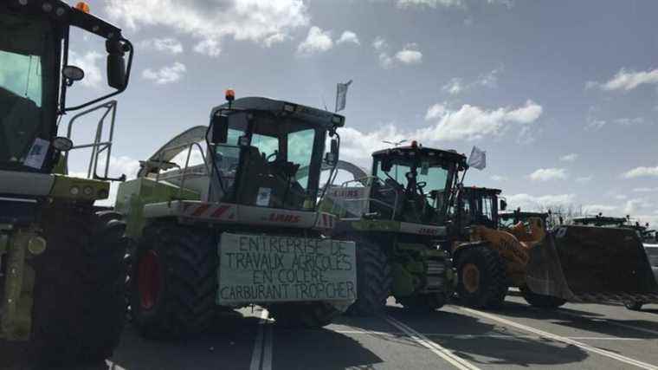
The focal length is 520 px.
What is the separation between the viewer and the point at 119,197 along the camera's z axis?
391 inches

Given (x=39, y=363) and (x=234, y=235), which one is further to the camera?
(x=234, y=235)

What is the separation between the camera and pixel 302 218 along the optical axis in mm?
7816

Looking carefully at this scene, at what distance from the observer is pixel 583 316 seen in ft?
38.4

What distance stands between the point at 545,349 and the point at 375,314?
3.27 meters

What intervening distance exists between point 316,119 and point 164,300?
11.4 ft

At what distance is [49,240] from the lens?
4871 mm

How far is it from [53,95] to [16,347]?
253cm

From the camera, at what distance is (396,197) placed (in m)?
11.8

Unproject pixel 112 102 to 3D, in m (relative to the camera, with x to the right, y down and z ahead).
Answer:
(-2.23, -0.85, 5.36)

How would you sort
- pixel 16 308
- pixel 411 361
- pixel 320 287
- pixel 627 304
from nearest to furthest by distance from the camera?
pixel 16 308 → pixel 411 361 → pixel 320 287 → pixel 627 304

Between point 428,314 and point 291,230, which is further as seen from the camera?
point 428,314

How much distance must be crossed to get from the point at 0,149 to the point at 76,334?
1.89m

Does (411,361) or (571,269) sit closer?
(411,361)

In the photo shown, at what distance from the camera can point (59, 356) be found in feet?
16.2

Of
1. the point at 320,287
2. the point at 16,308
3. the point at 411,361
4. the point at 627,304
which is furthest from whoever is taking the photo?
the point at 627,304

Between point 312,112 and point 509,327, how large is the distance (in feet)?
17.6

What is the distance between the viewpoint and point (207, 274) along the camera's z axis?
671cm

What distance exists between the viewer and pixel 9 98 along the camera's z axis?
496cm

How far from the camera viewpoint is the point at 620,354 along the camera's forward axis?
7.19 meters

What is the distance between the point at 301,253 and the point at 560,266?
20.3ft

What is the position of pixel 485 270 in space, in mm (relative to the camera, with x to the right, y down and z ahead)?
(3580, 1963, 11906)

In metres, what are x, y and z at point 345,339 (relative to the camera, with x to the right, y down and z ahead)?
(0.25, 2.27, 7.66)
